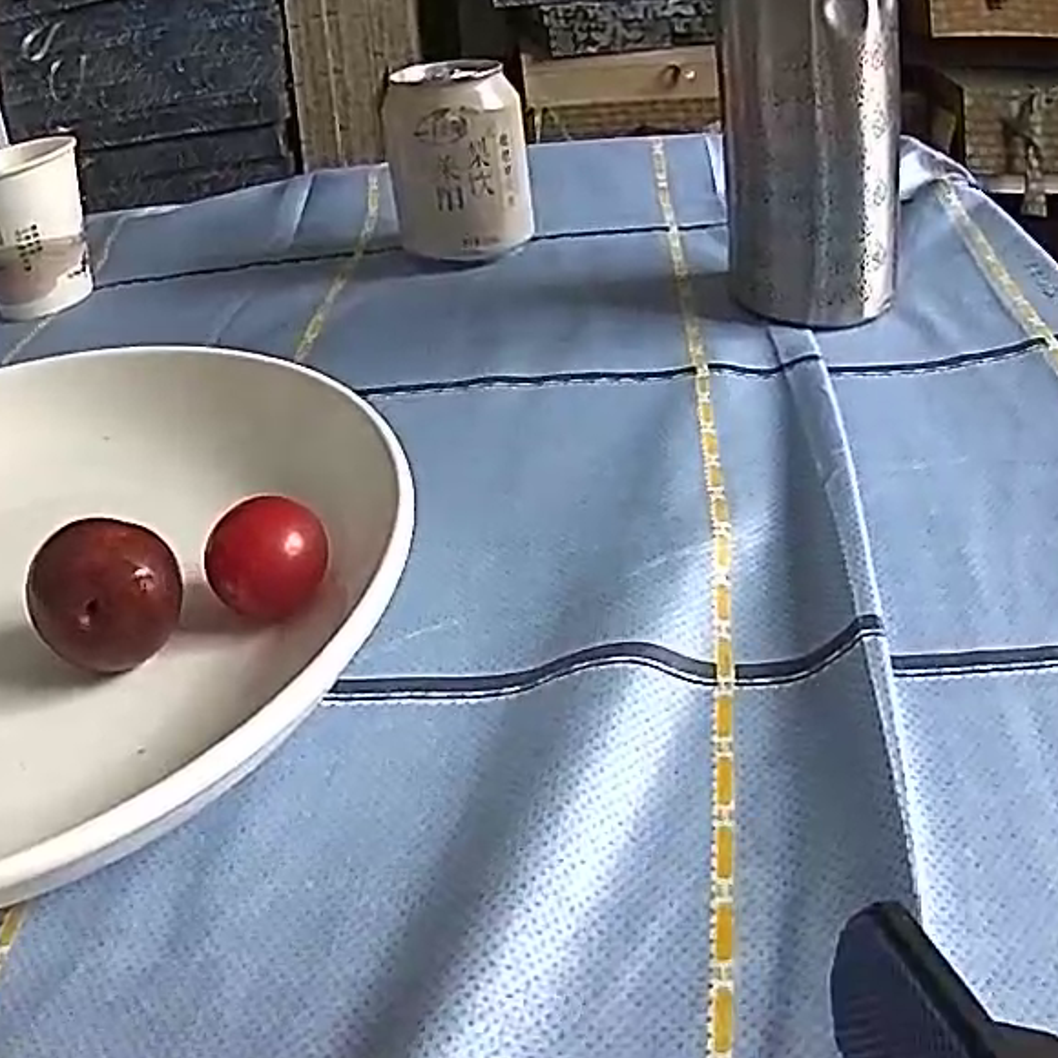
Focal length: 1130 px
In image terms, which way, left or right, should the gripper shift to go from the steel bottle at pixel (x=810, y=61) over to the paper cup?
left
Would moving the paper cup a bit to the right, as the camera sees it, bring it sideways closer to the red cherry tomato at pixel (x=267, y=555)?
yes
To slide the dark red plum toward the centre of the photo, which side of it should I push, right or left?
left
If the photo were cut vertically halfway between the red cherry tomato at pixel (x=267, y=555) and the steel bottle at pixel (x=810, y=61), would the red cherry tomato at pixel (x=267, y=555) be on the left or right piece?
left
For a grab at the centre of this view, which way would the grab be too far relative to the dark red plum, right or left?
right
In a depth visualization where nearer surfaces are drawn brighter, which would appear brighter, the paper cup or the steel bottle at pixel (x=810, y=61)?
the steel bottle
